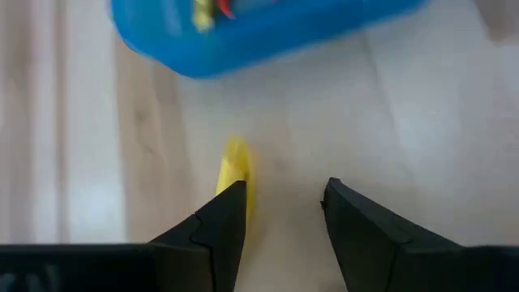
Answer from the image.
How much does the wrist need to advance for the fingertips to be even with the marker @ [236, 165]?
Around 0.6 cm forward.
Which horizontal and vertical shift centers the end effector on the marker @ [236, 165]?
Roughly 2.2 cm left and 0.9 cm up.
